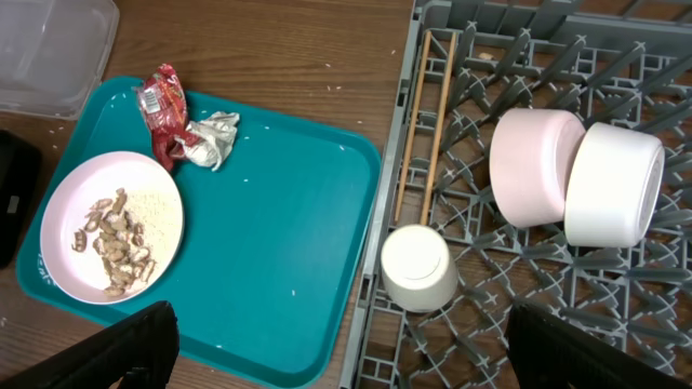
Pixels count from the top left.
Input: The plate located at 121,169 width? Give it in cm.
Output: The plate located at 121,169: about 18.6 centimetres.
Input: which one closer to camera, the red wrapper located at 159,95 or the grey dish rack located at 591,280?
Output: The grey dish rack sits closer.
